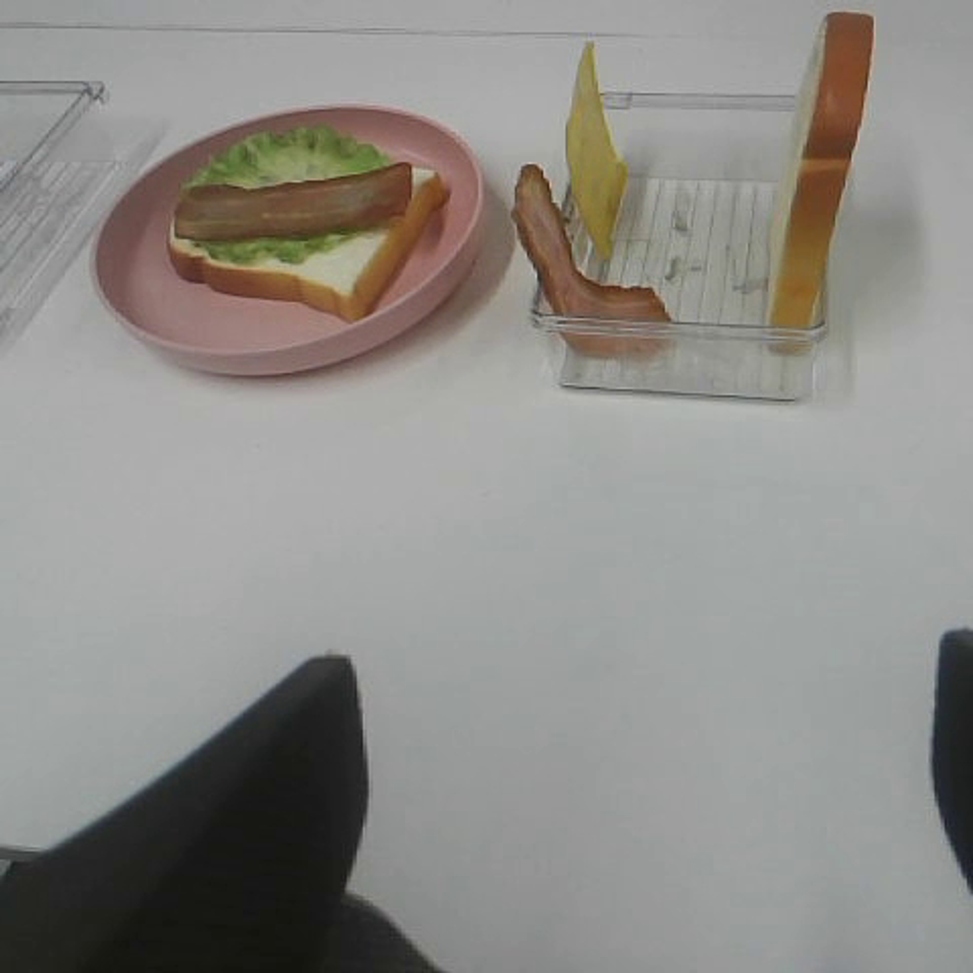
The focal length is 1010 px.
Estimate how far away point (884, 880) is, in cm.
33.4
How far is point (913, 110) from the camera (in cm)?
61.9
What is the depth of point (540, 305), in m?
0.459
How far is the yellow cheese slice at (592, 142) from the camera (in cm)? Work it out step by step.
Physical span ≈ 9.8 cm
Edges: (579, 61), (611, 253)
Span in pixels = √((611 - 579)² + (253 - 61)²) = 195 px
Depth = focal length × physical span / span in pixels = 1010 × 9.8 / 195 = 50.8 cm
